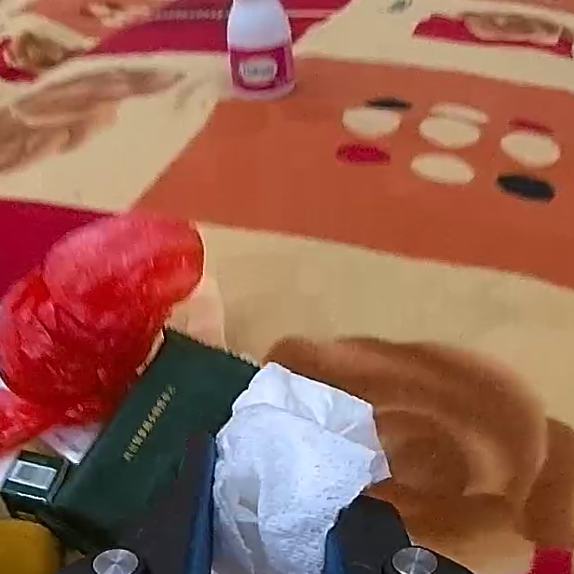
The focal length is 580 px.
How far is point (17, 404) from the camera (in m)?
0.201
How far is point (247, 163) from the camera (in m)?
0.354
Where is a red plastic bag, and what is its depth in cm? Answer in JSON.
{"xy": [76, 329], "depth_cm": 18.7}
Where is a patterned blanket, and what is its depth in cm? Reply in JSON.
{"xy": [501, 220], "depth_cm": 28.6}
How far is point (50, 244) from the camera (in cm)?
32.0
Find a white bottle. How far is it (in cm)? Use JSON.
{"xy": [257, 31], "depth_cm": 39.1}
